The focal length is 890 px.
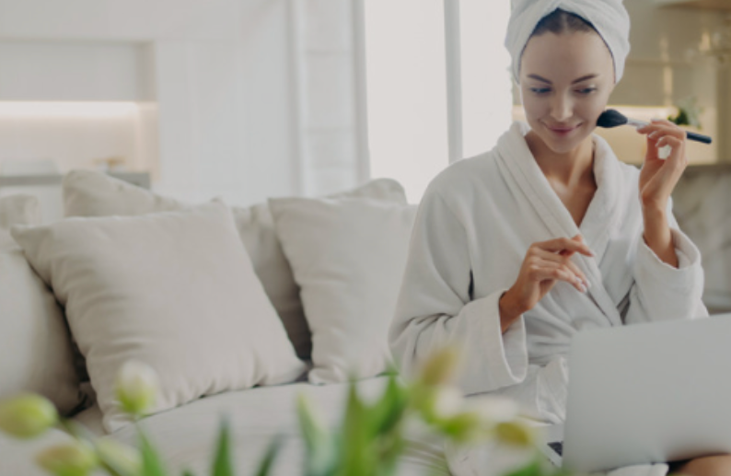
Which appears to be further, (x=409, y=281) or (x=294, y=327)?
(x=294, y=327)

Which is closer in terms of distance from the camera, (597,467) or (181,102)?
(597,467)

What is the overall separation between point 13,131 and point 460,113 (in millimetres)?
3109

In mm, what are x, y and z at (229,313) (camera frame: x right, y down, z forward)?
(-286, 159, 1866)

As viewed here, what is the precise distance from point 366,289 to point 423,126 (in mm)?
3776

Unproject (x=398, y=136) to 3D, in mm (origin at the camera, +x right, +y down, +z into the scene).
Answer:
(220, -682, 6018)

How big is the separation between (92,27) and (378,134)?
206 cm

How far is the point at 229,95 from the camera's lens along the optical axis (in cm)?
660

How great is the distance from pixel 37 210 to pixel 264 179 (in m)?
4.77

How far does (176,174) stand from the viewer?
630 cm

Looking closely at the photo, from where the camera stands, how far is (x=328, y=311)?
2.01m

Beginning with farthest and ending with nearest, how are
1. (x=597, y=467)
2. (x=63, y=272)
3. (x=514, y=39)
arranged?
(x=63, y=272) > (x=514, y=39) > (x=597, y=467)

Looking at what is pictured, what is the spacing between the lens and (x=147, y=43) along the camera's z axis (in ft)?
20.7

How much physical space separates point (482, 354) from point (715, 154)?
1875mm

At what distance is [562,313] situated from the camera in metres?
1.48

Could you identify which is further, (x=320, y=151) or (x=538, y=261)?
(x=320, y=151)

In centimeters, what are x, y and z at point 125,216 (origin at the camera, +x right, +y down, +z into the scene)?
(-54, -5, 198)

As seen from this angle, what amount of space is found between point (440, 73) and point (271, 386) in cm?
382

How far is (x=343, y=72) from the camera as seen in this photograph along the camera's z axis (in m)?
6.48

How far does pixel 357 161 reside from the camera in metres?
6.36

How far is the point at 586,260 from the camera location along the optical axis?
1477 mm

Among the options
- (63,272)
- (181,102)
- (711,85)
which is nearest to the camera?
(63,272)

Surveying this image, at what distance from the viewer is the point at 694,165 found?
2.99m
